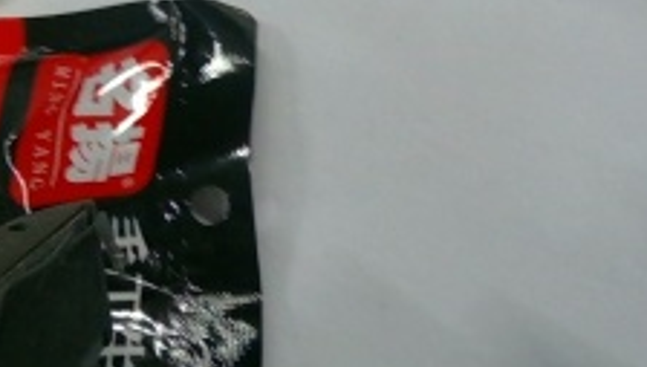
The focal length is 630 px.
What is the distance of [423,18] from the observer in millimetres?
168

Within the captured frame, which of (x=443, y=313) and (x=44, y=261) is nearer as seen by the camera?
(x=44, y=261)

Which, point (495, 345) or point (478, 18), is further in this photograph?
point (478, 18)

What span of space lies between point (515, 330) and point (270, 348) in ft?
0.17

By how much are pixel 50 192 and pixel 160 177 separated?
23mm

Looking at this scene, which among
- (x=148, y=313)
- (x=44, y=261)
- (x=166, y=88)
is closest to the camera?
(x=44, y=261)

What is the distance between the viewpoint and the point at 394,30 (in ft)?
0.55

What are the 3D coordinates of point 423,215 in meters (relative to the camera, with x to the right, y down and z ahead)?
(0.023, 0.007, 0.141)

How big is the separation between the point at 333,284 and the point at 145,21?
8.1cm

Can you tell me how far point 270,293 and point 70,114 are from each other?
0.203ft

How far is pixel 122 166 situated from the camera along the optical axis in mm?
140

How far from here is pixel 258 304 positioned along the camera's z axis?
12.8 centimetres

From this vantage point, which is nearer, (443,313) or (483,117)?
(443,313)

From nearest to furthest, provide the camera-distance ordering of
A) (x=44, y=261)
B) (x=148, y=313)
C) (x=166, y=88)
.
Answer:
(x=44, y=261), (x=148, y=313), (x=166, y=88)

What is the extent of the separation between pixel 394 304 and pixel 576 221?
4.5 centimetres

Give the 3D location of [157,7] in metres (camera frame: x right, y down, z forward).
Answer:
(-0.041, -0.044, 0.160)

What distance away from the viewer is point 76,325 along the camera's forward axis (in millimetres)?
81

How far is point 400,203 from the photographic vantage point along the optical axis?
0.469ft

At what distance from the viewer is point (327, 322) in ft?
0.43

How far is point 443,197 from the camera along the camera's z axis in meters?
0.14

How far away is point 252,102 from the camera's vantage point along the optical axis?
147mm

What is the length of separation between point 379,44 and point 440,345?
8.0 cm

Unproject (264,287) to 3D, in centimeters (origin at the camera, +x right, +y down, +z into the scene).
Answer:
(-1.3, 2.2, 13.7)
